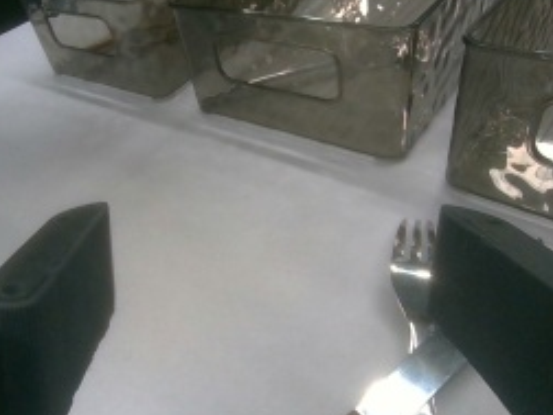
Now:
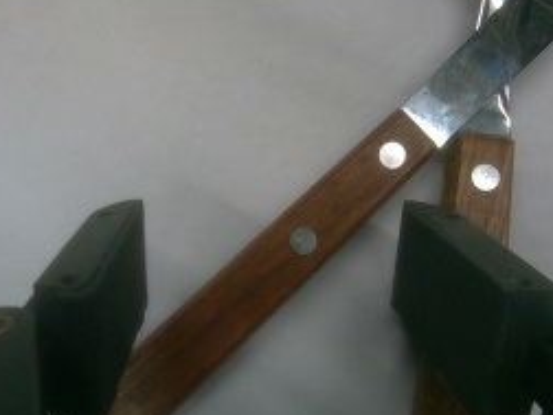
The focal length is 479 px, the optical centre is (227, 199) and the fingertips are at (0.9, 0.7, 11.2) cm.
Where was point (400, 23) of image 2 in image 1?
[360, 348]
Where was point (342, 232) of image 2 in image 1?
out of view
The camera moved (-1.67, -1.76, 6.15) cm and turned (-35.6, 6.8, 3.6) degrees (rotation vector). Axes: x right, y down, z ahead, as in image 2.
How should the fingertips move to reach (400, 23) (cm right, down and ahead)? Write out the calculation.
In image 1: (360, 348)
Lens distortion: small
Corrected for the turn = (360, 348) rotated by (35.6, -6.8, -3.6) degrees = (299, 33)
Shift in x = 299 − 400 = -101 px
Pixels from centre = 299 − 227 = 72 px
Depth = (focal length × move right − pixels from centre × move ahead) ÷ shift = (479 × (-1.67) − 72 × 6.15) ÷ (-101) = (-799.93 − 442.8) ÷ (-101) = -1242.73 ÷ (-101) = 12.3 cm
Right of the camera = (x − centre x) × depth ÷ focal length = (400 − 227) × 12.3 ÷ 479 = 4.4 cm
Down from the camera = (y − centre y) × depth ÷ focal length = (23 − 199) × 12.3 ÷ 479 = -4.5 cm
From the fingertips = (right, down, depth) − fingertips = (4.4, -4.5, 12.3) − (0.9, 0.7, 11.2) = (3.5, -5.2, 1.1) cm
If I closed now, would that point be between the fingertips? no
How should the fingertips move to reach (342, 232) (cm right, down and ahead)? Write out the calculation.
In image 1: out of view, so can't triangulate
Estimated depth ≈ 10.5 cm
Right of the camera = (x − centre x) × depth ÷ focal length = (342 − 227) × 10.5 ÷ 479 = 2.5 cm
Down from the camera = (y − centre y) × depth ÷ focal length = (232 − 199) × 10.5 ÷ 479 = 0.7 cm
From the fingertips = (right, down, depth) − fingertips = (2.5, 0.7, 10.5) − (0.9, 0.7, 11.2) = (1.6, 0.0, -0.7) cm
If I closed now, would that point be between the fingertips? yes
